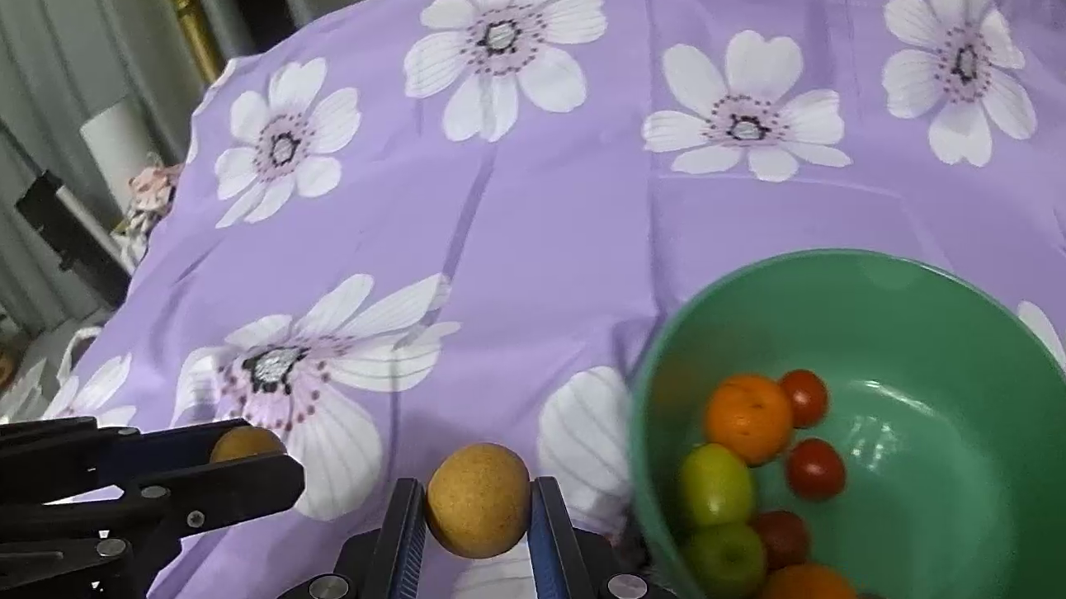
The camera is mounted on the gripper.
<question>How wide is the yellow-green fruit near (480,486) where the fingers would close on it? No need to be exact. Write numbers in words.</question>
<answer>Two centimetres.</answer>
<question>Can you see whether the green fruit near (714,478) or the yellow-green fruit near (480,486) is farther from the camera?</question>
<answer>The green fruit.</answer>
<question>Please report the distance between the lens and the tomato near (815,471). No need to be exact. Write numbers in words.</question>
<answer>Eighteen centimetres.</answer>
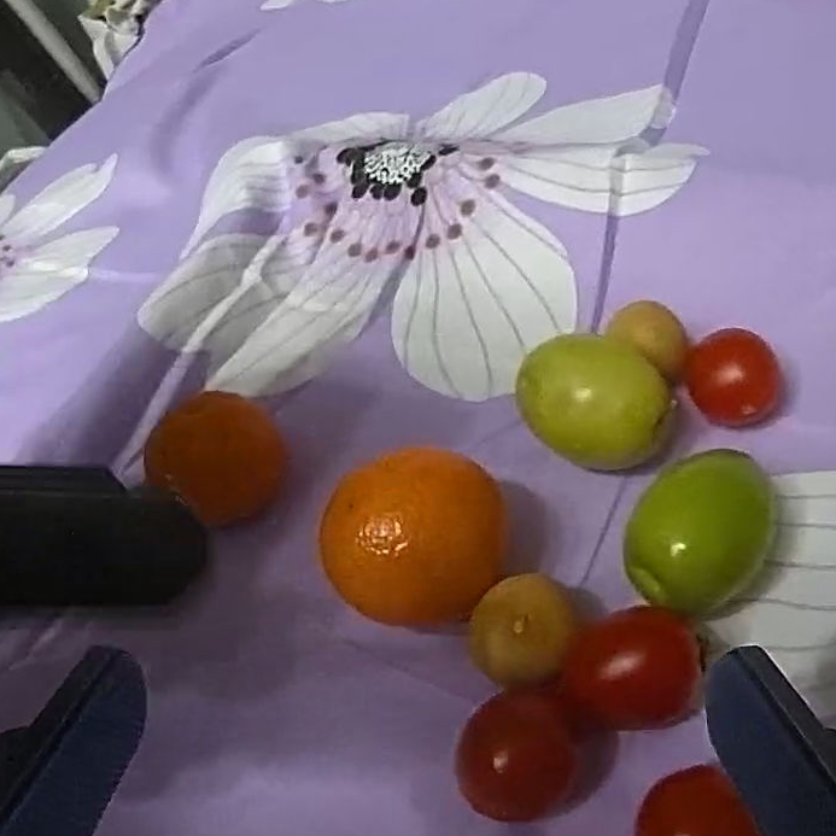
<question>Can you see whether the green fruit near (702,519) or the purple flowered cloth near (776,28) is farther from the camera?</question>
<answer>The purple flowered cloth.</answer>
<question>Please report the distance between the lens and the yellow fruit near (521,621). No need to be exact. Write numbers in words.</question>
<answer>Sixteen centimetres.</answer>
